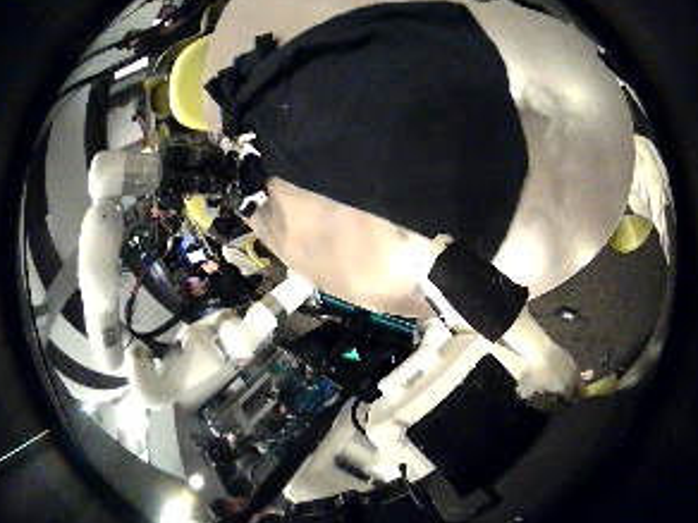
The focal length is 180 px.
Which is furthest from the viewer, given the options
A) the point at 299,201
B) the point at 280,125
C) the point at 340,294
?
the point at 340,294

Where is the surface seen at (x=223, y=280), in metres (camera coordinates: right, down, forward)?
(-1.124, 0.185, 1.414)

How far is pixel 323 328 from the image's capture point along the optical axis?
2.019 feet

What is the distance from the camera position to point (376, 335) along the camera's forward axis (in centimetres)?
51.9

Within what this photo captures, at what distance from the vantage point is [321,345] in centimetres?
53.1

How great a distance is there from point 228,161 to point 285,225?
18.5cm

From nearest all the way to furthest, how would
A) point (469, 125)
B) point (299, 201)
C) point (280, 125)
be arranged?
point (469, 125), point (280, 125), point (299, 201)

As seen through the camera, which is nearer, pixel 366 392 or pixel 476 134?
pixel 476 134

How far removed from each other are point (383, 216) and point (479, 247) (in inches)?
5.16

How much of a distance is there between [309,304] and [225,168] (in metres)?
0.53

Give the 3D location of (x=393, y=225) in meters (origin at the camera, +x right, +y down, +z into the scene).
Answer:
(0.062, -0.049, 0.244)

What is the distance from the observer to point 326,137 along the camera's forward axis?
8.50 inches

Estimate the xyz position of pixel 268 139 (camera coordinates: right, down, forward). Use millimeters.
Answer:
(-146, -221, 269)

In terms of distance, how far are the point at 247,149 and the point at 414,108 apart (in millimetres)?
306

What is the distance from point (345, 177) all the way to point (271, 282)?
1530 mm

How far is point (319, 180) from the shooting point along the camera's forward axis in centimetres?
26.9

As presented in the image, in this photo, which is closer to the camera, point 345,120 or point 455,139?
point 455,139

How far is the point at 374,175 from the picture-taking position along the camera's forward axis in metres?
0.22

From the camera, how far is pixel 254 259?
4.977 ft

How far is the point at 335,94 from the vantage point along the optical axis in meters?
0.17

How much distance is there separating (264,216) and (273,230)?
0.150 feet

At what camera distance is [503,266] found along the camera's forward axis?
7.09 inches

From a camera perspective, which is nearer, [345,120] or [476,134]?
[476,134]
